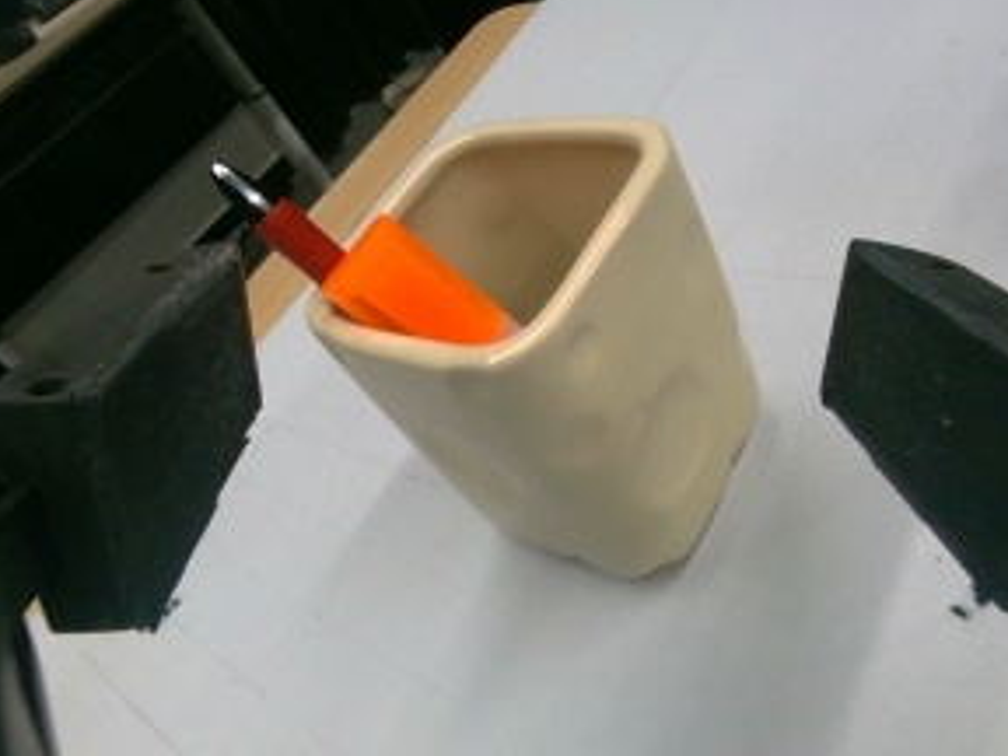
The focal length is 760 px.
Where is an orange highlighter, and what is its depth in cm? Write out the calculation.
Pixel: (386, 281)
Edges: (327, 294), (391, 216)
Size in the image = √((391 − 327)² + (294 − 216)²) = 101 px
True size ≈ 2.4 cm
Depth = focal length × true size / size in the image = 760 × 2.4 / 101 = 18.1 cm
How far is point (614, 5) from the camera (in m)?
0.484
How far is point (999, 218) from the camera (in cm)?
25.1
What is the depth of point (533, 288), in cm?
24.7
